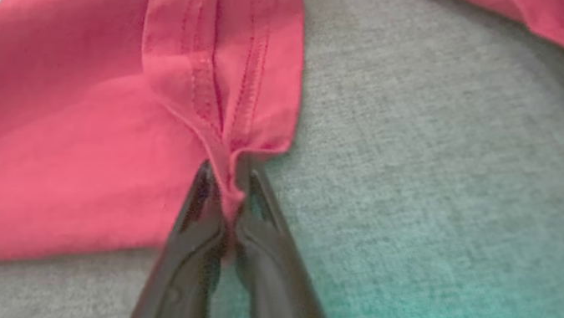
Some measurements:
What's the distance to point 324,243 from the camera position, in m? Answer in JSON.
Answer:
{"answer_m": 0.095}
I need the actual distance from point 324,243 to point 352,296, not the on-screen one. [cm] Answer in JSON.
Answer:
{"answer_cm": 1.3}
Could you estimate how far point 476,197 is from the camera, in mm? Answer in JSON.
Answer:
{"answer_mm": 99}
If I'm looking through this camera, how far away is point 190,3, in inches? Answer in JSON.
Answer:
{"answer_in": 4.8}
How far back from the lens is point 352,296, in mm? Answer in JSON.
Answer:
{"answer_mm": 89}
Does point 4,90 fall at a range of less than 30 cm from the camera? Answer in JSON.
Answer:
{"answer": true}
